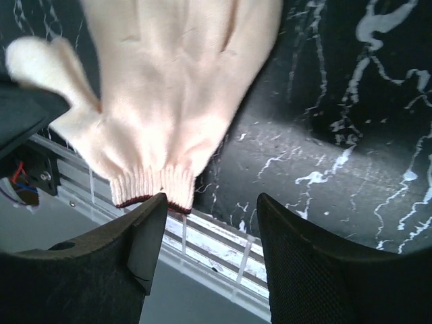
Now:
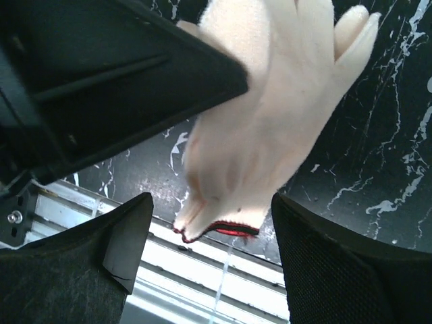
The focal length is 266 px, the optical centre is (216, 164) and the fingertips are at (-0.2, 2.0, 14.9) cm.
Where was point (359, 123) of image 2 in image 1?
[280, 87]
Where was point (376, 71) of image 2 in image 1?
[292, 20]
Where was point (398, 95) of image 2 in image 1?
[322, 49]
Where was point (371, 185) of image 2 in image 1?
[299, 155]
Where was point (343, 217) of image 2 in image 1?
[274, 186]
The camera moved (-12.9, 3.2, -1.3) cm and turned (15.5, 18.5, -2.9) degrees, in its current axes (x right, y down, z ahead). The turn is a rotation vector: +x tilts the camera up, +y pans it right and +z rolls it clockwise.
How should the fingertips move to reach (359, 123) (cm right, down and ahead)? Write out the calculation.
Match in image 1: (280, 87)
Lens distortion: small
Without the rotation = (280, 87) rotated by (-15.5, -18.5, 2.9) degrees = (193, 163)
Disparity in x = 193 - 359 = -166 px
Pixels from centre = 193 - 216 = -23 px
Depth = (focal length * move right - pixels from centre * move ahead) / disparity = (266 * (-12.9) - (-23) * (-1.3)) / (-166) = (-3431.4 - 29.9) / (-166) = -3461.3 / (-166) = 20.9 cm
Right of the camera: about 11.4 cm
Down from the camera: about -3.3 cm
Offset = (right, down, depth) - fingertips = (11.4, -3.3, 20.9) - (-0.2, 2.0, 14.9) = (11.6, -5.3, 6.0) cm
Between the fingers? no
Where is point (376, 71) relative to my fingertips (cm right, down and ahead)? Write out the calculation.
Match in image 1: (292, 20)
Lens distortion: small
Without the rotation = (292, 20) rotated by (-15.5, -18.5, 2.9) degrees = (205, 108)
Disparity in x = 205 - 376 = -171 px
Pixels from centre = 205 - 216 = -11 px
Depth = (focal length * move right - pixels from centre * move ahead) / disparity = (266 * (-12.9) - (-11) * (-1.3)) / (-171) = (-3431.4 - 14.3) / (-171) = -3445.7 / (-171) = 20.2 cm
Right of the camera: about 12.4 cm
Down from the camera: about -7.2 cm
Offset = (right, down, depth) - fingertips = (12.4, -7.2, 20.2) - (-0.2, 2.0, 14.9) = (12.6, -9.2, 5.3) cm
Between the fingers? no
